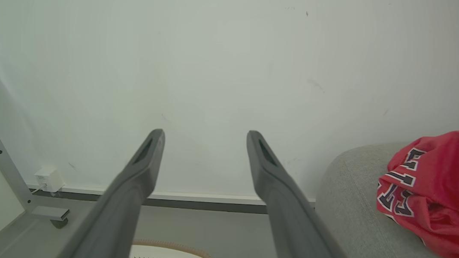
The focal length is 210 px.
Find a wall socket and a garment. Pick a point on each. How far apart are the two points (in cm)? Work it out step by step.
Wall socket: pixel (47, 176), depth ≈ 85.8 cm
Garment: pixel (430, 184), depth ≈ 21.4 cm
Gap in the image plane ≈ 93.0 cm
Depth gap = 85.8 - 21.4 = 64.4 cm
Total distance = sqrt(gap in the image plane^2 + depth gap^2) = sqrt(93.0^2 + 64.4^2) = 113.1 cm
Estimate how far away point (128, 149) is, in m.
0.742
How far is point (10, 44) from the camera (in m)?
0.679
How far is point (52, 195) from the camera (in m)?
0.920
